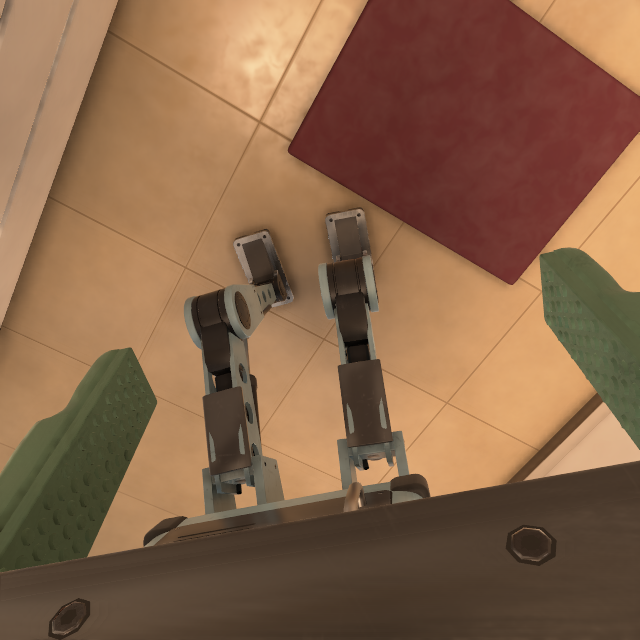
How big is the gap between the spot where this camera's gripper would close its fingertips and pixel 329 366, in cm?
136.6

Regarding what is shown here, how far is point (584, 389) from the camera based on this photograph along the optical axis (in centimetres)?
153.4

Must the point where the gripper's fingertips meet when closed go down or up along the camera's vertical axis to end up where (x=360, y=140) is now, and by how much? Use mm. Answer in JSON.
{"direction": "up", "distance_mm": 396}

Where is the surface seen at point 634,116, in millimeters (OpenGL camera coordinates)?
(669, 433, -1185)

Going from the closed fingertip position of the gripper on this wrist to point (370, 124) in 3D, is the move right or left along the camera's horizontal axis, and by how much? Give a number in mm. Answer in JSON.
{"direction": "right", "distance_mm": 105}

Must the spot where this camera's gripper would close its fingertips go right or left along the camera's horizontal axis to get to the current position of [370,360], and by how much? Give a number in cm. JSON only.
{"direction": "right", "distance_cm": 7.2}

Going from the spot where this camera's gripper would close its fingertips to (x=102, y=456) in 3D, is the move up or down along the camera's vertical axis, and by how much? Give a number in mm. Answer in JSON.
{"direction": "down", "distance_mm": 28}

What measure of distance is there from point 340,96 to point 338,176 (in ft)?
0.551

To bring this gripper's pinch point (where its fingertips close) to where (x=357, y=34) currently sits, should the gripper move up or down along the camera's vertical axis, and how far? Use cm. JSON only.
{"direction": "up", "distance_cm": 57.8}

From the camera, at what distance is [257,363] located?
1.512 meters

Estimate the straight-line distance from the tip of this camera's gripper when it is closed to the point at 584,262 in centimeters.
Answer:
6.4

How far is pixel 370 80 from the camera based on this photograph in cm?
116.0

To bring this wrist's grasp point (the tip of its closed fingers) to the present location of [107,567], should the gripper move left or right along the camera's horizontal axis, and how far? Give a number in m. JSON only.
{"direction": "left", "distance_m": 0.029}

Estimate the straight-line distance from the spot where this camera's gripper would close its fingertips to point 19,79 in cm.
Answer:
89.4

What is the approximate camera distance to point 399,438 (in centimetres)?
78.8

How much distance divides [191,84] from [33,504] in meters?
1.231

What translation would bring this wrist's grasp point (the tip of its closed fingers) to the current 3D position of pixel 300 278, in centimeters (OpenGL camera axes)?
(-5.3, 10.7, -124.1)

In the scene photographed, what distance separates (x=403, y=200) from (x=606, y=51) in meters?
0.504

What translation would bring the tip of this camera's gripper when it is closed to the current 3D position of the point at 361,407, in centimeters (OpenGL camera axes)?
(5.6, -12.3, -65.4)

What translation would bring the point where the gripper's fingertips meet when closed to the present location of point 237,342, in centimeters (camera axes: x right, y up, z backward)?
(-14.1, -3.4, -77.0)
